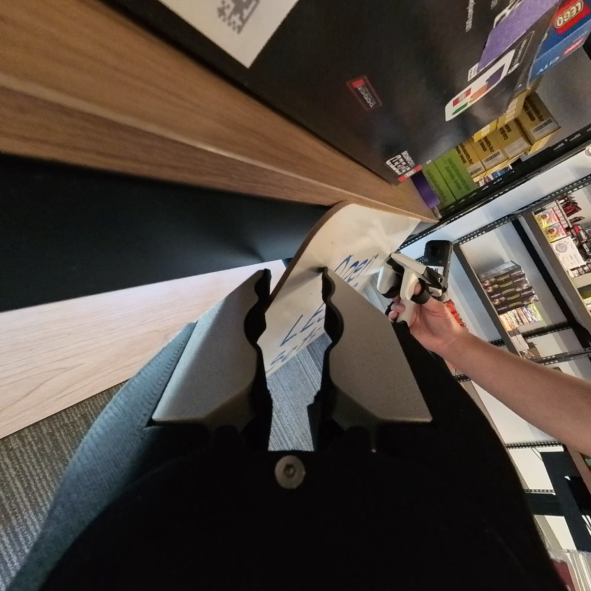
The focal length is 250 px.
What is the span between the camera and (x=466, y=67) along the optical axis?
102mm

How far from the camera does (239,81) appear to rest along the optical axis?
0.06 metres

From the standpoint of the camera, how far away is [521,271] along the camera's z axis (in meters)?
2.13

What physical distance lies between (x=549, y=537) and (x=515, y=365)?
4.48 m

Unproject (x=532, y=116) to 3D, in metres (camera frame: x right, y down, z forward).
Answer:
(0.831, -0.628, 0.886)

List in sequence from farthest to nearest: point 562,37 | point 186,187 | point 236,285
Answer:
1. point 236,285
2. point 562,37
3. point 186,187

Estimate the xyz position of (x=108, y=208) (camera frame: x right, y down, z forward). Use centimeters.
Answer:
(-3.7, -1.7, 5.0)

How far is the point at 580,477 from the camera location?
1009mm

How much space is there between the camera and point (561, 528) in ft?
9.50

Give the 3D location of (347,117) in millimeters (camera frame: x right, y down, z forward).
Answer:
(19, -67, 96)

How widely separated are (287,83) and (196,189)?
0.04 m

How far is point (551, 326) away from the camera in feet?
8.23

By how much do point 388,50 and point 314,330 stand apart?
0.19 metres

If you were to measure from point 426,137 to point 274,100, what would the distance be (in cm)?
12.6

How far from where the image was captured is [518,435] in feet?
9.44

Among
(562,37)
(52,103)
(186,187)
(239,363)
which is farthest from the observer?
(562,37)

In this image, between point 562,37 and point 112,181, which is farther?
point 562,37

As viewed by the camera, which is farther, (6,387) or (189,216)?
(6,387)

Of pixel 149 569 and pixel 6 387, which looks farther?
pixel 6 387

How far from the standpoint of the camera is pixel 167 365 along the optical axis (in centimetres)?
7.8

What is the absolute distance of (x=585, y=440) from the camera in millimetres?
332

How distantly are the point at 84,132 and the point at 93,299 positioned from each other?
0.63 m

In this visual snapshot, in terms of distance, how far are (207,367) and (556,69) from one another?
1270 mm
